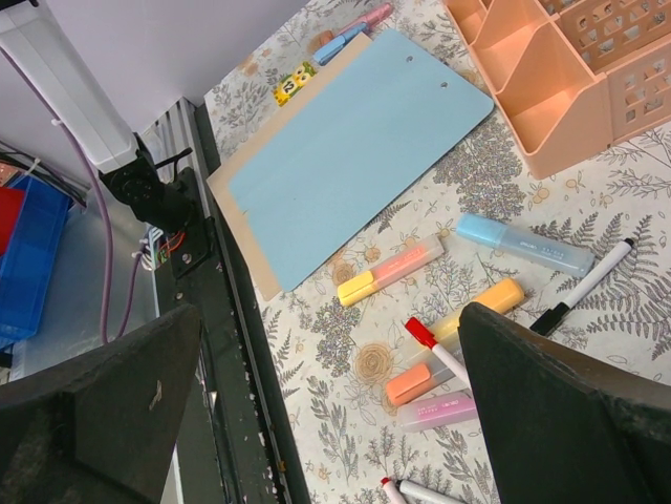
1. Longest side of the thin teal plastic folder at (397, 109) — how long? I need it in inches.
About 12.1 in.
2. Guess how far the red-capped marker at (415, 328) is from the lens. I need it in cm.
About 39.7 cm.
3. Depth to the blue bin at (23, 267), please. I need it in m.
About 0.825 m.
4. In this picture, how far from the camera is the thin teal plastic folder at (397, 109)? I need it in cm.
About 53.7 cm.
